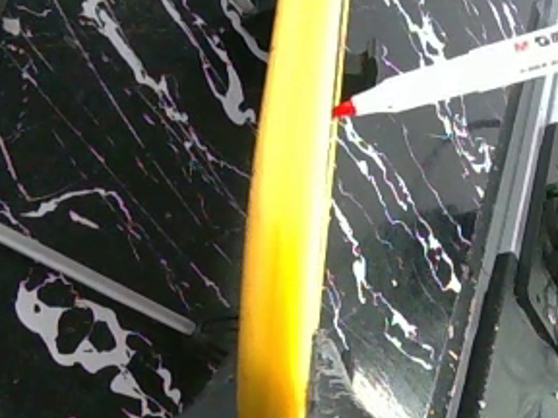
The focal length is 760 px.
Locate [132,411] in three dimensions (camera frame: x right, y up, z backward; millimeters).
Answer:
(-47, -64, -237)

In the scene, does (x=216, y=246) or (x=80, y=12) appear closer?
(x=80, y=12)

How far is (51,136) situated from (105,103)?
28mm

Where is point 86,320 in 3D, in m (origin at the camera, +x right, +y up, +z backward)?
(-0.060, -0.035, -0.233)

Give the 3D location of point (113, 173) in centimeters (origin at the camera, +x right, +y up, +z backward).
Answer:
(-5.6, 1.2, -25.7)

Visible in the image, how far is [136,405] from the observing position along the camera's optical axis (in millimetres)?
239

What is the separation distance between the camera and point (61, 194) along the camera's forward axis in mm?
238

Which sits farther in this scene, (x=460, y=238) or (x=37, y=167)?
(x=460, y=238)

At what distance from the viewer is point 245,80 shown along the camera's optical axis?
1.071ft

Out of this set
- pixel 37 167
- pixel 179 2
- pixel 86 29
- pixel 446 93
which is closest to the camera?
pixel 446 93

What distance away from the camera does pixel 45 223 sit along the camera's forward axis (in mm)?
232

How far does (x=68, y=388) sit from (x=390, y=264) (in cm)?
20.0

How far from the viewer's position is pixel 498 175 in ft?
1.719

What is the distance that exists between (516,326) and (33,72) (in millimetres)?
342

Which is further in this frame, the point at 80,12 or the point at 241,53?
the point at 241,53

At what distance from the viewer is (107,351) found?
0.236 meters

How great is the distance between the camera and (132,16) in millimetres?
284

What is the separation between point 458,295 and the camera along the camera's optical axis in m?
0.431

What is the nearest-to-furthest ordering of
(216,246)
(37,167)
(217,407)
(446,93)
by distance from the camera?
(217,407) → (446,93) → (37,167) → (216,246)

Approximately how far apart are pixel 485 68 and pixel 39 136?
0.449 ft

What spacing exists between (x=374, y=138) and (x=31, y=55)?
7.98 inches

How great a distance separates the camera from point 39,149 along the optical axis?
0.778 feet

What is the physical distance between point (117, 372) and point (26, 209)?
0.058m
